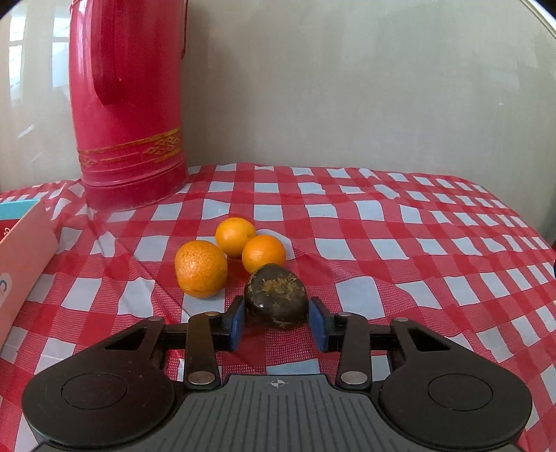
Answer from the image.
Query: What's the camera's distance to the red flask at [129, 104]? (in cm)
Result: ~20.1 cm
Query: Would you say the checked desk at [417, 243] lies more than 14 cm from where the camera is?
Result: yep
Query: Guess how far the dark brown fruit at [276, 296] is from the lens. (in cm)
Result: ~13.4 cm
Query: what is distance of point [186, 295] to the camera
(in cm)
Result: ~17.0 cm
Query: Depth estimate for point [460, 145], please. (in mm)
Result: ~394 mm
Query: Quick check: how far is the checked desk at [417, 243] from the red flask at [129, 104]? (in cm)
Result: ~32.1 cm
